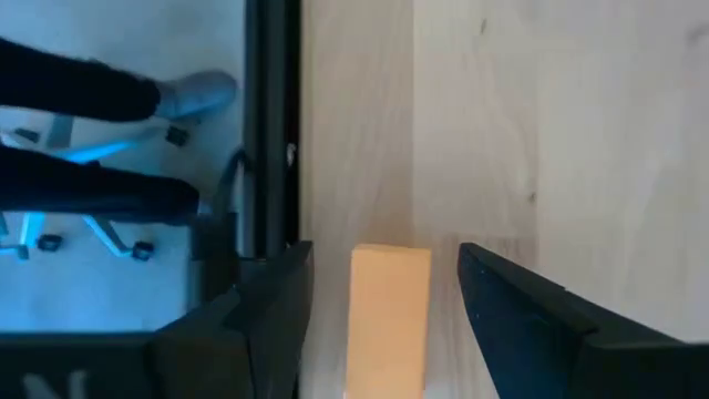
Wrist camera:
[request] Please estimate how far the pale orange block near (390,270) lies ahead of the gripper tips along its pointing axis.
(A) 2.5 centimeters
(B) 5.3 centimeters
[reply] (A) 2.5 centimeters
